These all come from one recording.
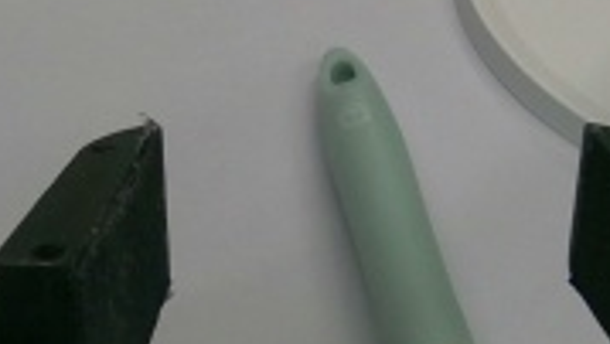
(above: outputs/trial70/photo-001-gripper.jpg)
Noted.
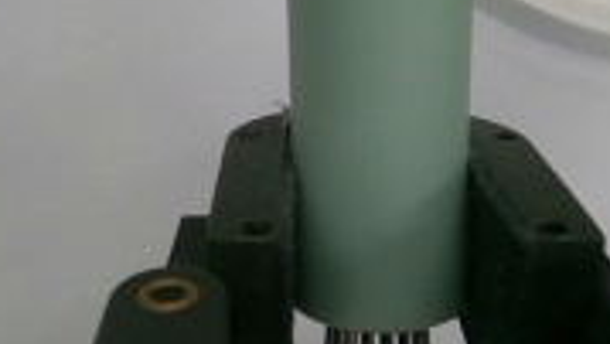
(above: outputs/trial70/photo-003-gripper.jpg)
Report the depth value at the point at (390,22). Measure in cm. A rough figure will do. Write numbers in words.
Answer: eight centimetres
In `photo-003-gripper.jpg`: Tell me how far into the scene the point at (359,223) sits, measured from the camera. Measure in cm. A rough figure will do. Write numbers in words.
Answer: nine centimetres
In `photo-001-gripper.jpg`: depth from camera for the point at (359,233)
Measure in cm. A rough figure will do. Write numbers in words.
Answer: twenty-one centimetres
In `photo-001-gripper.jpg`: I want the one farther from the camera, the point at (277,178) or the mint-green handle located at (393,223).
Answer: the point at (277,178)
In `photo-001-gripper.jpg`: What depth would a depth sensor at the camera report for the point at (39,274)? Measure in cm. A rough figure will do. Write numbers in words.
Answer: seven centimetres
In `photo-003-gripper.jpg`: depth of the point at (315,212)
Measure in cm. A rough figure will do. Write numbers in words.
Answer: nine centimetres
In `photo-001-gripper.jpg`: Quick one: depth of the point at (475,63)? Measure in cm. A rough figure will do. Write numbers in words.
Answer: twenty-eight centimetres
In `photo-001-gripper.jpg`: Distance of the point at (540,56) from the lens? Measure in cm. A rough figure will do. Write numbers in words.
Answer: twenty-eight centimetres
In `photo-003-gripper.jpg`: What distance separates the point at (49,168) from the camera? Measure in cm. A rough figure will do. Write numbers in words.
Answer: twenty centimetres
